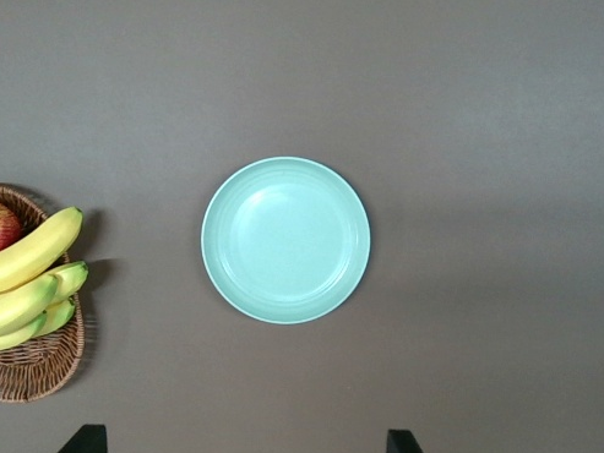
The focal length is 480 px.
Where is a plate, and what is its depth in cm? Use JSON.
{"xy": [286, 239], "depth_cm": 57.8}
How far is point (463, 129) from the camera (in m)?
0.549
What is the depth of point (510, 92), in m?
0.539
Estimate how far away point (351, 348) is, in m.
0.610
